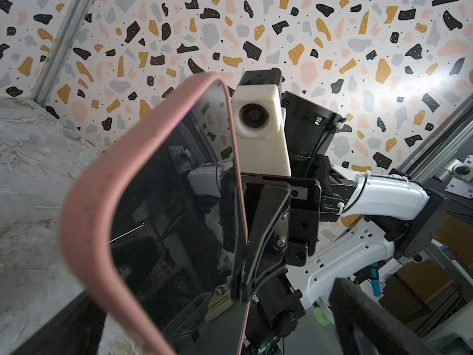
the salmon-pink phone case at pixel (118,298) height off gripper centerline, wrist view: 4.5 cm up
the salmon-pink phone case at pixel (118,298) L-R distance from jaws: 2.0 cm to the left
